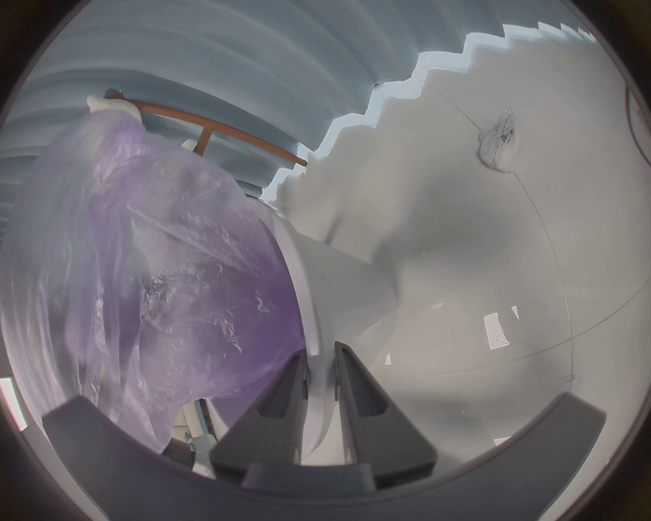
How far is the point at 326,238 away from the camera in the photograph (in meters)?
0.545

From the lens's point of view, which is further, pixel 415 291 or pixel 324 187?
pixel 324 187

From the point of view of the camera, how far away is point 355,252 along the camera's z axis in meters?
0.471

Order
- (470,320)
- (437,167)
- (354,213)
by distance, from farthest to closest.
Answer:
(354,213), (437,167), (470,320)

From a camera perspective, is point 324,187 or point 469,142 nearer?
point 469,142

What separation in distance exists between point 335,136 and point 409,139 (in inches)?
11.58

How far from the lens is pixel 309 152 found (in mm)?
654

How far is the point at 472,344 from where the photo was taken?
0.254 metres

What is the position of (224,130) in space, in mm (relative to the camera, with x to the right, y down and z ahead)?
(-307, -401, 418)

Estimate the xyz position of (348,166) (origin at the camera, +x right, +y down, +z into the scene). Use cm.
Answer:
(7.7, -29.9, 50.8)

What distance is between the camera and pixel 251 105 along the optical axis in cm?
37.3

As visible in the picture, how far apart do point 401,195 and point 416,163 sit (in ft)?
0.295

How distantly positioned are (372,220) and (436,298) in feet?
0.797

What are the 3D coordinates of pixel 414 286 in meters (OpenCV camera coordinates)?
(0.195, 0.054, 0.351)

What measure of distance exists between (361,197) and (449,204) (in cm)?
22.9

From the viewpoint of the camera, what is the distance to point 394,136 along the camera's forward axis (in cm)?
40.2

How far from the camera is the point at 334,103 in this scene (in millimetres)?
437

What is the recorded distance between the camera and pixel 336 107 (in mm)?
451

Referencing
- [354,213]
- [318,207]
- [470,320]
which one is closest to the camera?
[470,320]

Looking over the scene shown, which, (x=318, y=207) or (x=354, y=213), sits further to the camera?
(x=318, y=207)

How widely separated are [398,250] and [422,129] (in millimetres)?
323

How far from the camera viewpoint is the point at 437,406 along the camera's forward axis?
27.0 centimetres

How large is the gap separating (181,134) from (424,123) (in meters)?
0.796
